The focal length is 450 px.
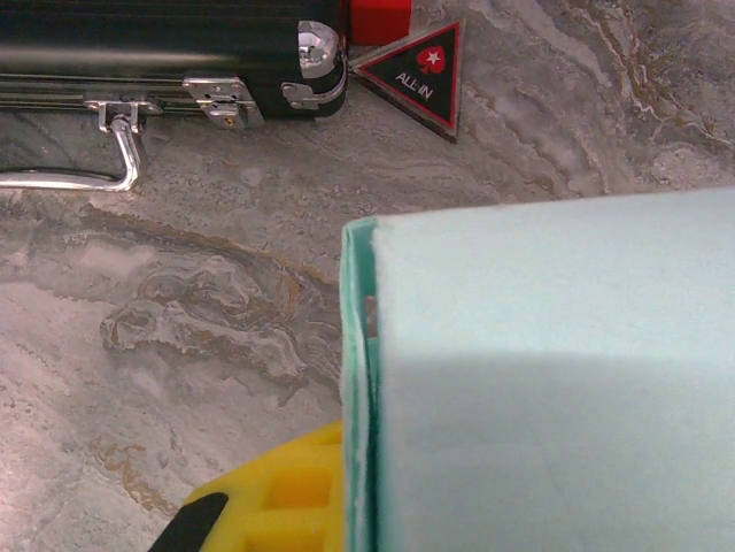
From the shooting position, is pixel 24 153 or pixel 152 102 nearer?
pixel 152 102

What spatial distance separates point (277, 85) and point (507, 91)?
0.122m

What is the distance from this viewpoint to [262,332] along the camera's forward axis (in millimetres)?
224

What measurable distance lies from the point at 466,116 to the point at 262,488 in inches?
8.47

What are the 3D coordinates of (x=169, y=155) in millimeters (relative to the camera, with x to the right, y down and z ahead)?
(-107, -64, 236)

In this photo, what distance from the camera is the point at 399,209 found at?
0.754 ft

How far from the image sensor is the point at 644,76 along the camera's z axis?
23.6cm

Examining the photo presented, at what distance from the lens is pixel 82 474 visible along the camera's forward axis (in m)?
0.217

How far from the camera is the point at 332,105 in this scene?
8.20 inches

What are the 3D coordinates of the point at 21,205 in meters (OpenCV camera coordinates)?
(-0.185, -0.037, 0.234)

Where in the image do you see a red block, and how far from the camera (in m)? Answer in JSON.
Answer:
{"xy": [380, 17], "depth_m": 0.218}

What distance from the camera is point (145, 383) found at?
222 mm

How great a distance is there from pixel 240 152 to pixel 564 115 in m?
0.171

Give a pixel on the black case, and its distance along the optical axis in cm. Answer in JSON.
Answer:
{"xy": [139, 46], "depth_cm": 17.6}

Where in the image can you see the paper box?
(552, 380)

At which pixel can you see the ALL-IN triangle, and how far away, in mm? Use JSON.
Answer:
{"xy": [423, 71], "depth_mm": 230}

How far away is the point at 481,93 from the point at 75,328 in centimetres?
24.2

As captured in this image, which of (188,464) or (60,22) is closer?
(60,22)

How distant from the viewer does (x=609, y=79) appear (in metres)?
0.236

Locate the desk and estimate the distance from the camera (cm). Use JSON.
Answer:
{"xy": [173, 322], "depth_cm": 22.5}

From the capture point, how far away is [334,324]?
223mm
